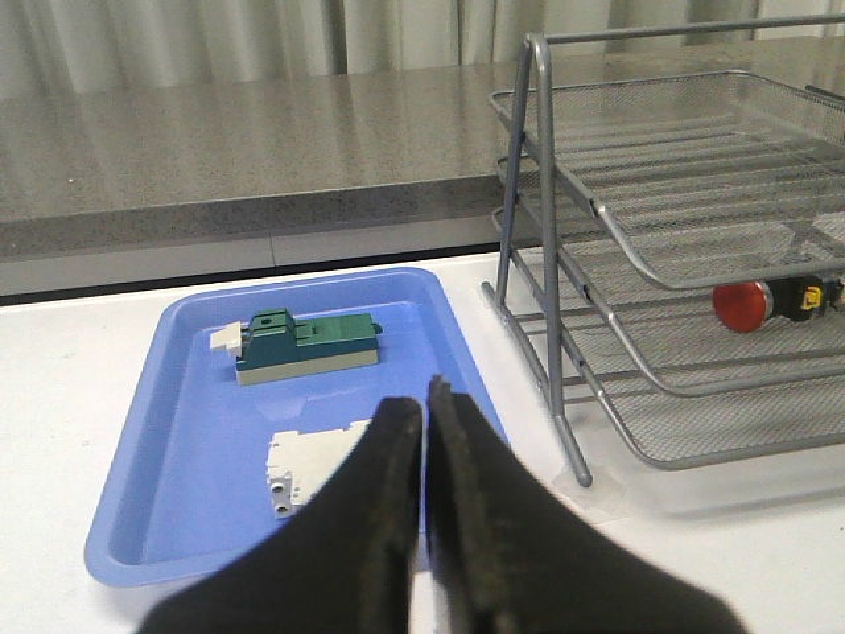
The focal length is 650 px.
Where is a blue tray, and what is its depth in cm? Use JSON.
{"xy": [182, 507], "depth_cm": 43.5}
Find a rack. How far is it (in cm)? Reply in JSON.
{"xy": [658, 190], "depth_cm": 50.3}
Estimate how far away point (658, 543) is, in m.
0.396
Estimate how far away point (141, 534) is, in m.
0.409
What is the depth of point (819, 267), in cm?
35.2
